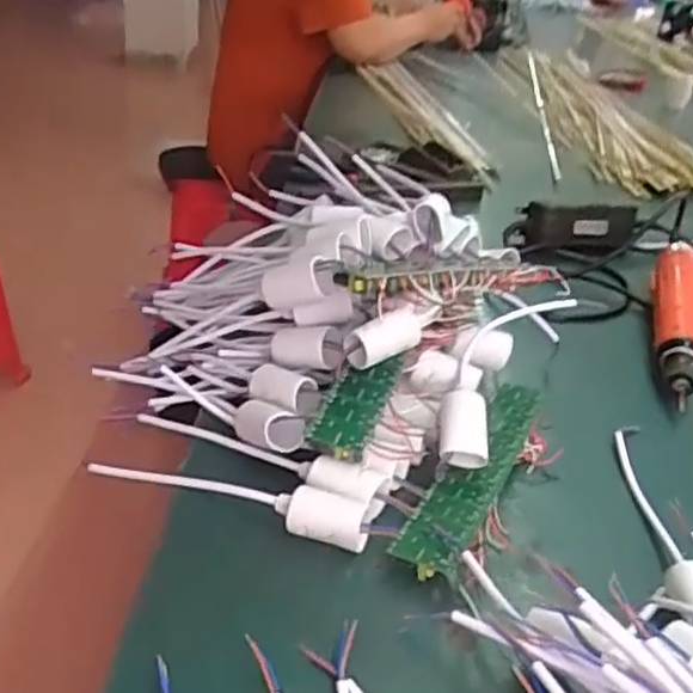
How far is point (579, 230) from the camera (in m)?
0.854
